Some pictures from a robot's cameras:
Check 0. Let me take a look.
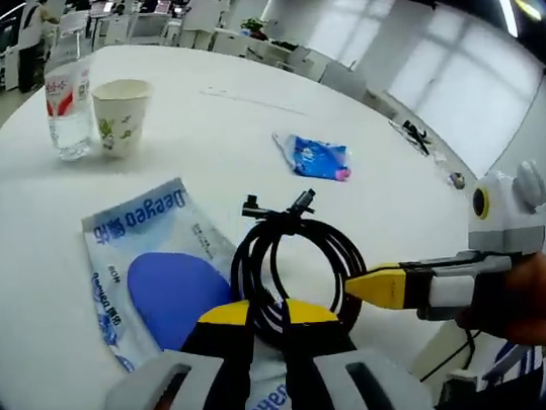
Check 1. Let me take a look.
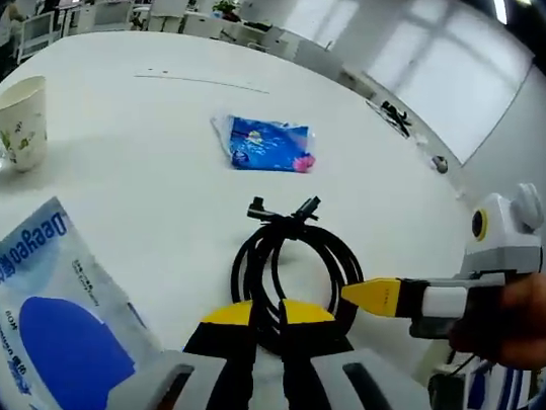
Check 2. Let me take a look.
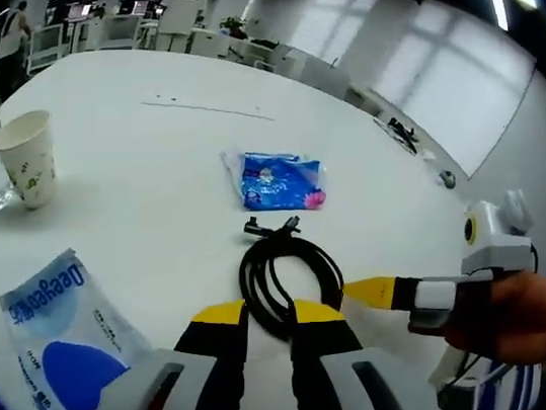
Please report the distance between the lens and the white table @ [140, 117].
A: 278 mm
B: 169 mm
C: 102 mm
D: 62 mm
A: 278 mm
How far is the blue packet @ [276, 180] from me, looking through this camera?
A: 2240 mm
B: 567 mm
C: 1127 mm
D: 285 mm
D: 285 mm
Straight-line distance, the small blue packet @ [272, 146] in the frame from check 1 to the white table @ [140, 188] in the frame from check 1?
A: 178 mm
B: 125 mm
A: 178 mm
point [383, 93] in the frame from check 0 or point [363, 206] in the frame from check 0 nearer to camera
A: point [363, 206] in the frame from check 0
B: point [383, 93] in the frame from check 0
A: point [363, 206] in the frame from check 0
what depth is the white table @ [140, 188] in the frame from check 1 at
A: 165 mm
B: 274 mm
A: 165 mm
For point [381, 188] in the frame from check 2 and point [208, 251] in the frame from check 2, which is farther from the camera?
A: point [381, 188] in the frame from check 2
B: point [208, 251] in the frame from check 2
A: point [381, 188] in the frame from check 2
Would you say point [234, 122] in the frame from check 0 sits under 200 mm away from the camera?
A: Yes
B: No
B: No
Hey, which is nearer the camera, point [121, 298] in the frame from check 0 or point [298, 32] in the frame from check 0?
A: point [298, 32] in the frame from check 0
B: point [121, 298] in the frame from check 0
B: point [121, 298] in the frame from check 0
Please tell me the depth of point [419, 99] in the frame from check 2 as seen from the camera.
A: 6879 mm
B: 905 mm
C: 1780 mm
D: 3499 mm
C: 1780 mm
